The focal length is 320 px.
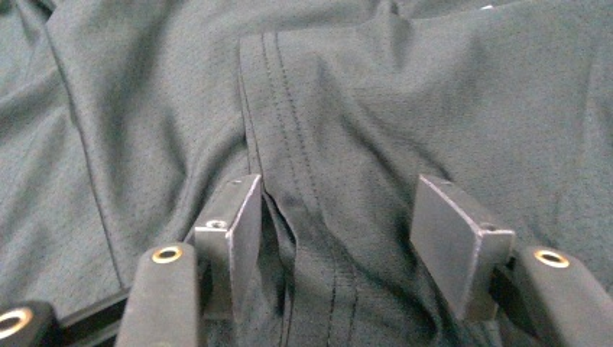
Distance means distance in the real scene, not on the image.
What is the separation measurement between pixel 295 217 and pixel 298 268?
0.02 m

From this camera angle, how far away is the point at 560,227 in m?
0.11

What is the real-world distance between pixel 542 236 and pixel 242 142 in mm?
117

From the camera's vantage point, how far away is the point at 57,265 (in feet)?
0.37

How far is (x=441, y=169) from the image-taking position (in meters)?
0.12

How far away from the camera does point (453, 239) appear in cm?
7.8

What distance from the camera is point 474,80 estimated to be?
136mm

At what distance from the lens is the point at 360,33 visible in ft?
0.50

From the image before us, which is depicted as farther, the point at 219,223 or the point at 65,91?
the point at 65,91

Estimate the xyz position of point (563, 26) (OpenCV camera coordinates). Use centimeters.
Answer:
(11.9, -6.8, 14.5)

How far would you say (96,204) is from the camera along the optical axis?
125 millimetres

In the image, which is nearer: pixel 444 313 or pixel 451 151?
pixel 444 313

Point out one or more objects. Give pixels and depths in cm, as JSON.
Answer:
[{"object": "double-stitched hem", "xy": [289, 130], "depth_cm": 12.4}]

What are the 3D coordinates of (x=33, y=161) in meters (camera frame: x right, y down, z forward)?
(-0.116, -0.005, 0.134)

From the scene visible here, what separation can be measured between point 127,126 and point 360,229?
11.1 centimetres

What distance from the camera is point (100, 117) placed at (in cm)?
13.7

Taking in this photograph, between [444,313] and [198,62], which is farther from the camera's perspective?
[198,62]
